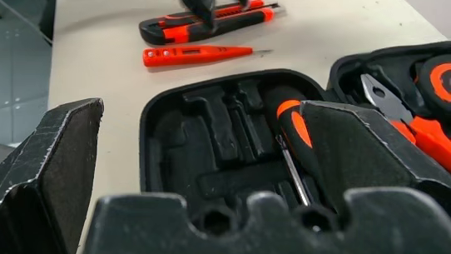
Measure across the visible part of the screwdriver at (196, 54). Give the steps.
Real size ≈ 13.0 cm
Edges: (143, 58), (269, 50)
Size in pixels = √((269 - 143)² + (58 - 50)²) = 126 px
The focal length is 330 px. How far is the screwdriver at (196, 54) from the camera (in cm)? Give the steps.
Distance = focal length · real size / size in pixels = 330 · 13.0 / 126 = 34.0 cm
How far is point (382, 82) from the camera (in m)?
0.26
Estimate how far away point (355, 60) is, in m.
0.27
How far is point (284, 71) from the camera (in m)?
0.26
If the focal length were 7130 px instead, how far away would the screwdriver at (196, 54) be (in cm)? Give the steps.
Distance = focal length · real size / size in pixels = 7130 · 13.0 / 126 = 735.6 cm
